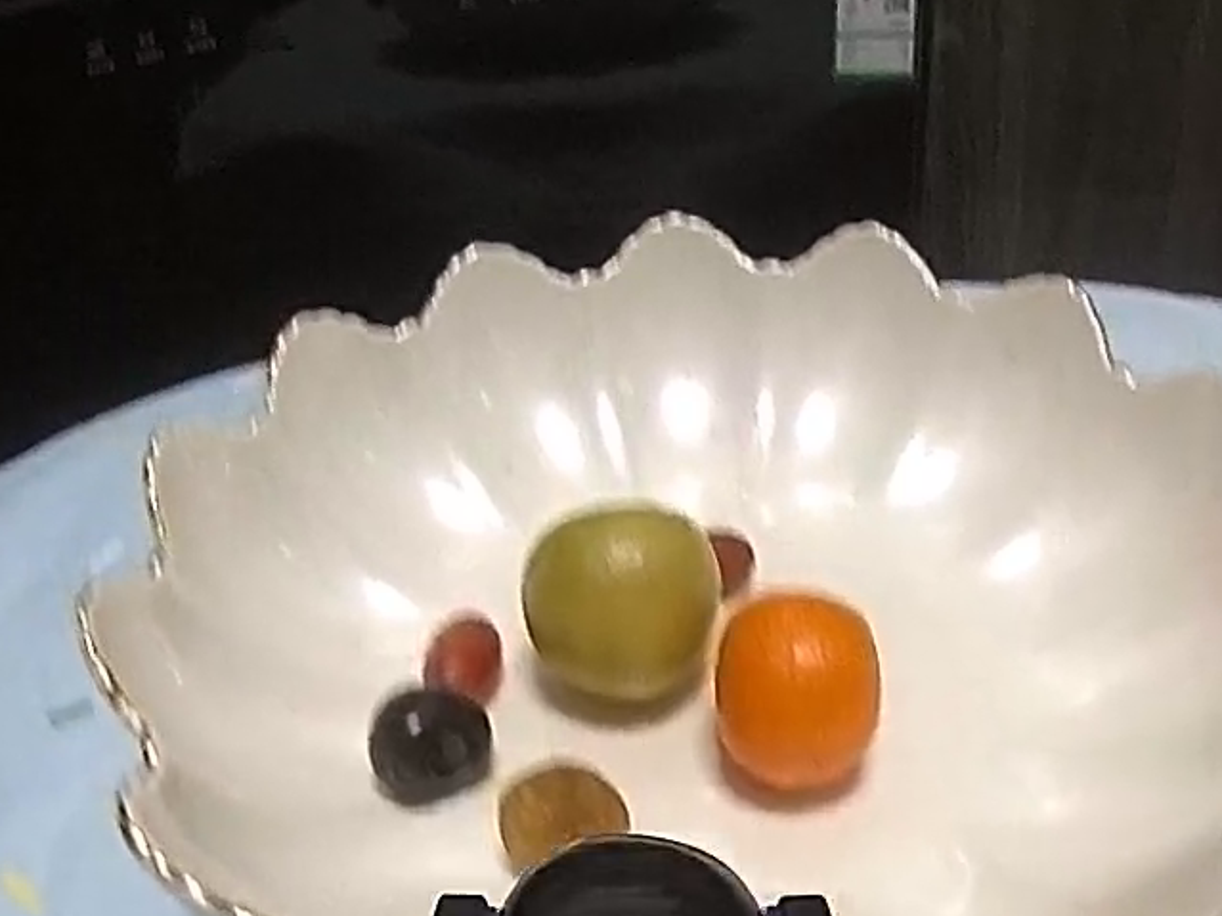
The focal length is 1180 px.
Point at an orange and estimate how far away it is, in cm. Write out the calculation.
Pixel: (796, 654)
Opposite edges: (797, 591), (797, 792)
Size in pixels = 792 − 591 = 201 px
Physical size ≈ 4.3 cm
Distance from the camera = focal length × physical size / size in pixels = 1180 × 4.3 / 201 = 25.2 cm
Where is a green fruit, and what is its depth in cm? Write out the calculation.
Pixel: (616, 578)
Opposite edges: (620, 505), (620, 702)
Size in pixels = 702 − 505 = 197 px
Physical size ≈ 4.5 cm
Distance from the camera = focal length × physical size / size in pixels = 1180 × 4.5 / 197 = 27.0 cm
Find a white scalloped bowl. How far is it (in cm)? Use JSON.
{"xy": [1083, 595], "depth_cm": 29.2}
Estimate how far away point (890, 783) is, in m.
0.262
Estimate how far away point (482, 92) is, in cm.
52.6
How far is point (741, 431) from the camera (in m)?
0.348
